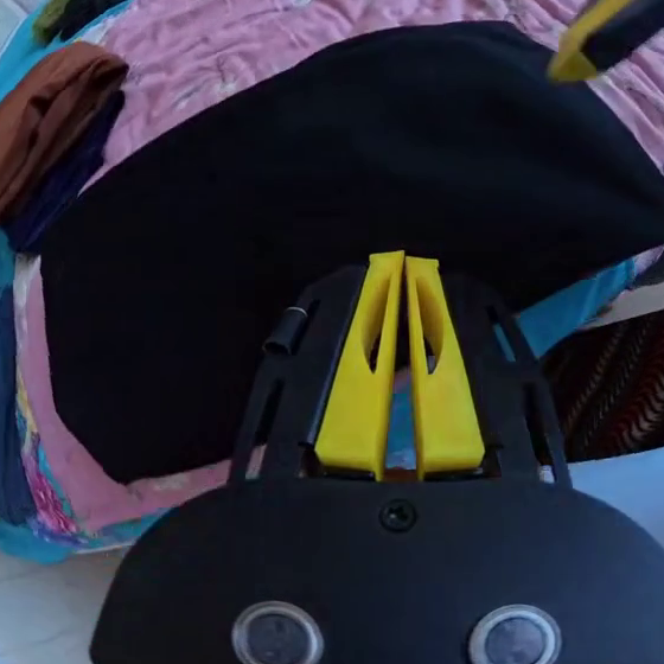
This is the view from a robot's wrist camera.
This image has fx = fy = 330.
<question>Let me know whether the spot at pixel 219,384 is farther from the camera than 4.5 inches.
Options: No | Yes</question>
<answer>Yes</answer>
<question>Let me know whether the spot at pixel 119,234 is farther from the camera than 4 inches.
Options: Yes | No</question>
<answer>Yes</answer>
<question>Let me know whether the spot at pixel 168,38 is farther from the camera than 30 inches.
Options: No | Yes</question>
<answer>No</answer>
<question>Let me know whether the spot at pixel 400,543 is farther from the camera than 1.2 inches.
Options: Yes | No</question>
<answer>Yes</answer>
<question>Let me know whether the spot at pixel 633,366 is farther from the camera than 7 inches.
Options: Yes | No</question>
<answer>Yes</answer>
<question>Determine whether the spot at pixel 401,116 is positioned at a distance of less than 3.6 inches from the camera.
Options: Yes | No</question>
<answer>No</answer>
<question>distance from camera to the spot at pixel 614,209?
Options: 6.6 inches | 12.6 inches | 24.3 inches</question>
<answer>6.6 inches</answer>
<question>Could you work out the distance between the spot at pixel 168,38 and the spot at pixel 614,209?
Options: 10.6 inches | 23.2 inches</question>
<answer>23.2 inches</answer>
